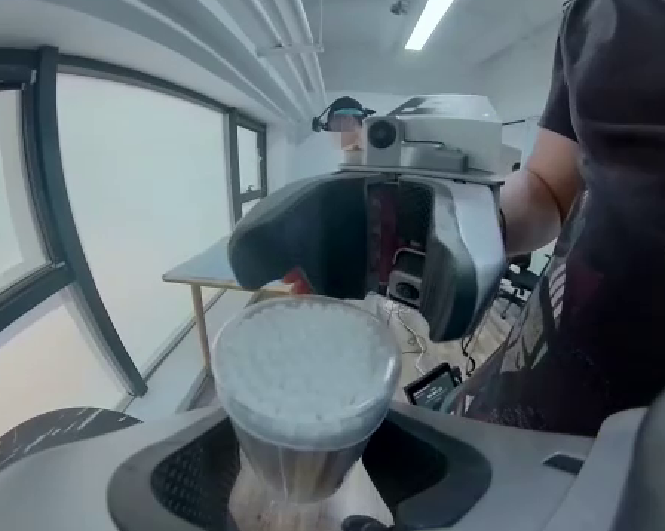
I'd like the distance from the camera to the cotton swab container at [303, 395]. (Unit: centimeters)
5.0

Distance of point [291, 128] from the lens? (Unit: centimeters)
295.2

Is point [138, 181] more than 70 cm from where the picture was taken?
yep

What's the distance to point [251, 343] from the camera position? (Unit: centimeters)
5.8

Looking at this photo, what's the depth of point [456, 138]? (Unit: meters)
0.128

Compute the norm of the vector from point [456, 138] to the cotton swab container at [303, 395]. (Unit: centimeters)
16.1

